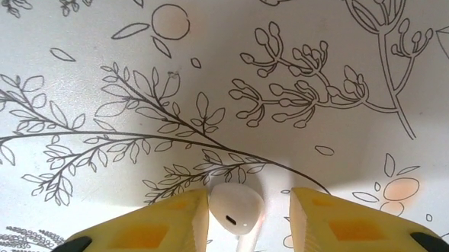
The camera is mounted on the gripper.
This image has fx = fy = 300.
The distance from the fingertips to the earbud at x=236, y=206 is 0.2 in.
